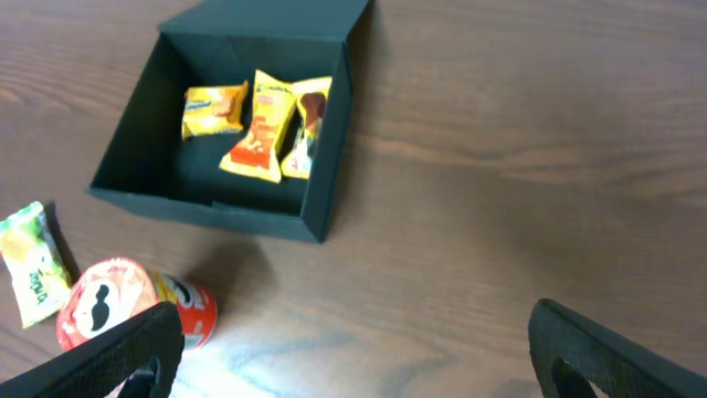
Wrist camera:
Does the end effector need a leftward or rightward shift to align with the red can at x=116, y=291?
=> Hmm, left.
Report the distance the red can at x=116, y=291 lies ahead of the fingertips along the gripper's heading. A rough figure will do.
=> Looks like 13 centimetres.
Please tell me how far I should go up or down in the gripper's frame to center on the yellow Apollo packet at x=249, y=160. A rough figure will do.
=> Move the gripper 5 centimetres down.
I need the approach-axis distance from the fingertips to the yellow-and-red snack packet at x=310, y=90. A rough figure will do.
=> 31 centimetres along the approach axis.
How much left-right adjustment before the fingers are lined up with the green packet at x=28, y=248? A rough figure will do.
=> That's 33 centimetres left.
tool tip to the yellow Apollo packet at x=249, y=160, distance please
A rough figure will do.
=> 29 centimetres away.
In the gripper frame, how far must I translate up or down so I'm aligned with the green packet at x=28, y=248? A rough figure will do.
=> Go 12 centimetres down.
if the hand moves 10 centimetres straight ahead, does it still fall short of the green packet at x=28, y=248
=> Yes
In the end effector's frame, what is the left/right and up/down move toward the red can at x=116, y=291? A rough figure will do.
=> It's 17 centimetres left and 9 centimetres down.
